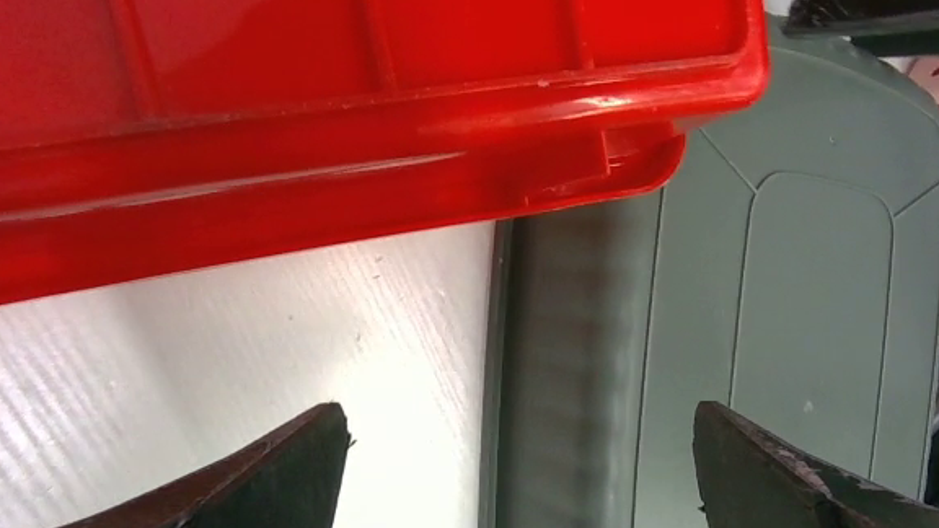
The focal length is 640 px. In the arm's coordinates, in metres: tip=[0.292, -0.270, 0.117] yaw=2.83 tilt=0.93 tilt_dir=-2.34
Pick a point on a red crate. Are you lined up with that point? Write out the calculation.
Red crate: at (211, 103)
Spot straight below the gripper: (377, 368)
Gap right in the picture ≈ -0.063 m
Gap up in the picture ≈ 0.064 m
Picture right, in the arm's axes = (cos(yaw), sin(yaw)) = (cos(2.83), sin(2.83)) = (-0.952, 0.307)
Picture up, in the arm's axes = (-sin(yaw), cos(yaw)) = (-0.307, -0.952)
Move = gap right · picture right + gap up · picture up = -0.063 · (-0.952, 0.307) + 0.064 · (-0.307, -0.952) = (0.040, -0.080) m
New position = tip + move = (0.292, -0.270) + (0.040, -0.080) = (0.332, -0.350) m
Distance to move = √(0.040² + (-0.080)²) = 0.089 m
Lined up (within 0.02 m)? 0.089 ≥ 0.02, so no
